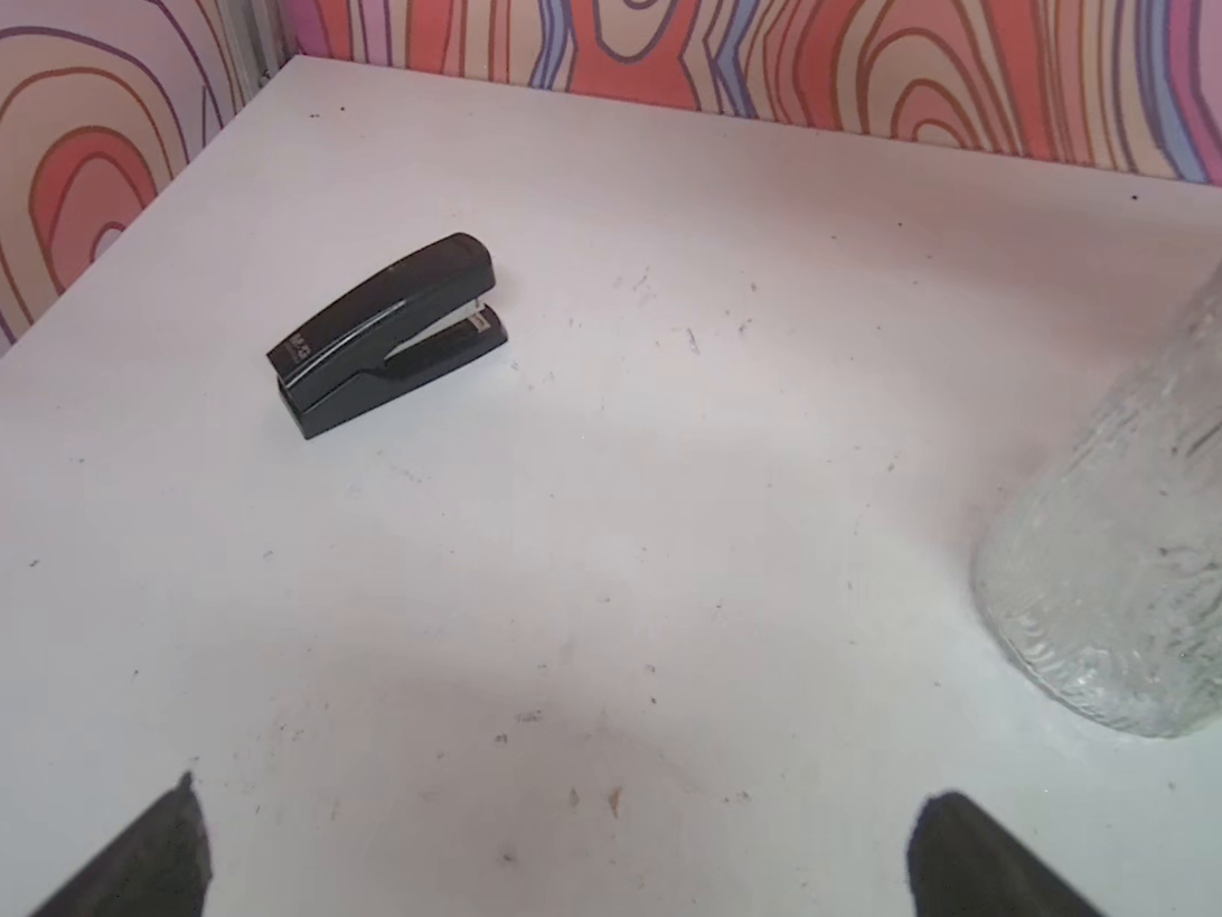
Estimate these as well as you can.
Could you tell me whether the black stapler would fit into a gap 6.9 cm wide?
[a] Yes
[b] No
[a]
Figure out the length of the black stapler.
[a] 9.7 cm
[b] 19.7 cm
[a]
